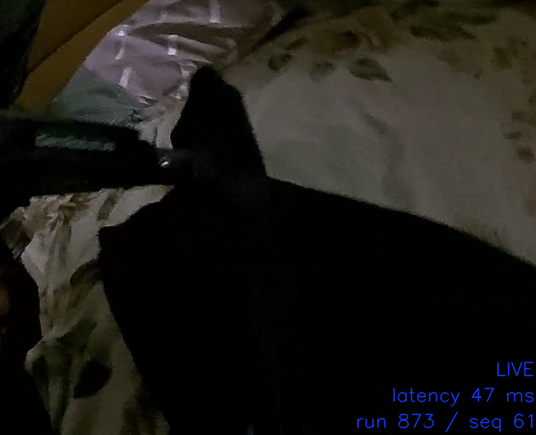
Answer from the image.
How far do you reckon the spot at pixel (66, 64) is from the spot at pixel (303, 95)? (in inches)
26.8 inches
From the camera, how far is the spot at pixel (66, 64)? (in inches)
31.6 inches
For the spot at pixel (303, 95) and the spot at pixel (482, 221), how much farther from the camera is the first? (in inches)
8.6 inches
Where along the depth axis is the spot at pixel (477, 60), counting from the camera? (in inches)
12.8 inches
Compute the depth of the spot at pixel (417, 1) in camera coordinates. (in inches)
19.4 inches
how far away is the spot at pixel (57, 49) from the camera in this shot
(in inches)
30.8 inches
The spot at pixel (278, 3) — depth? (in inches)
25.2 inches
